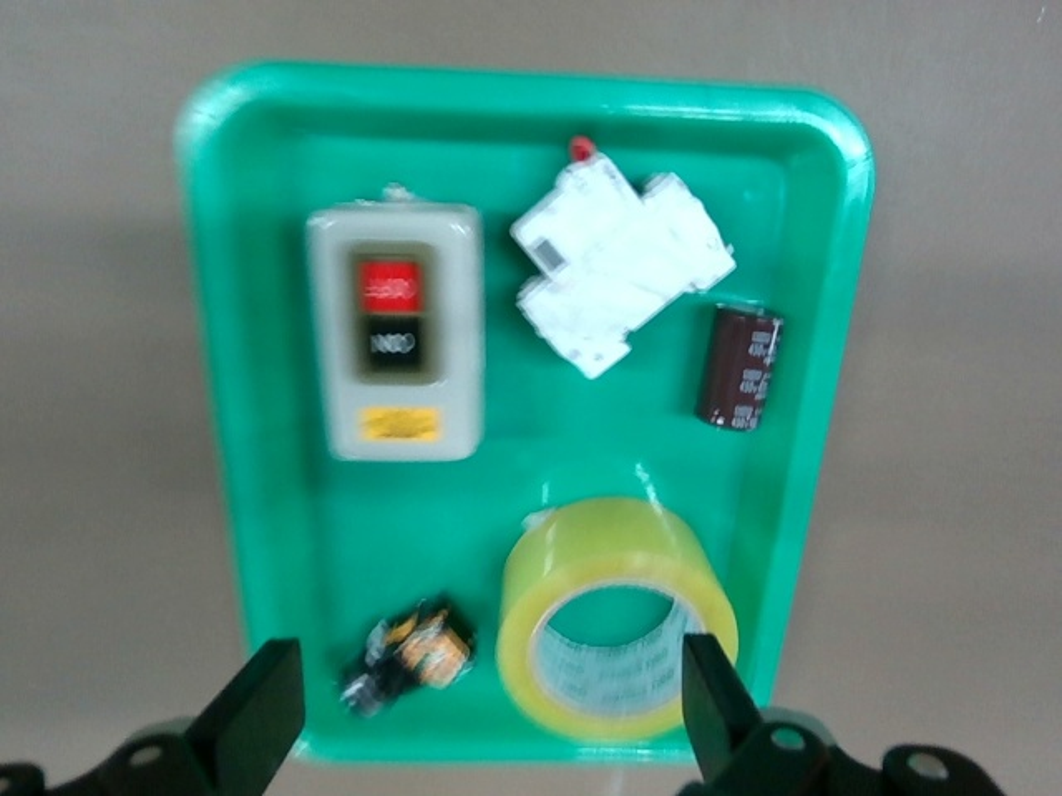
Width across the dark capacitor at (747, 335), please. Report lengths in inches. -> Something like 1.1 inches.
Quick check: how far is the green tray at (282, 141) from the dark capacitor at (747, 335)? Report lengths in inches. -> ~8.0 inches
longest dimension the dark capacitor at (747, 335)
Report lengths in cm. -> About 5.1 centimetres, I think.
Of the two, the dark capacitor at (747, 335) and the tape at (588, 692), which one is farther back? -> The tape.
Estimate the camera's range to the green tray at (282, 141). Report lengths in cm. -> It's roughly 25.4 centimetres from the lens.
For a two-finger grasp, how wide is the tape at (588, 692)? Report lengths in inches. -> Somewhere near 4.1 inches.
